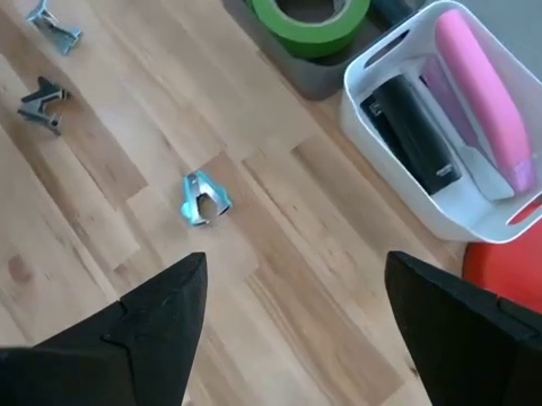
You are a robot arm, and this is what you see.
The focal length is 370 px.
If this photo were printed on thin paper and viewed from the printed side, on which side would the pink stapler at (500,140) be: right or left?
right
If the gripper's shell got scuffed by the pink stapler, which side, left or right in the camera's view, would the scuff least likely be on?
left
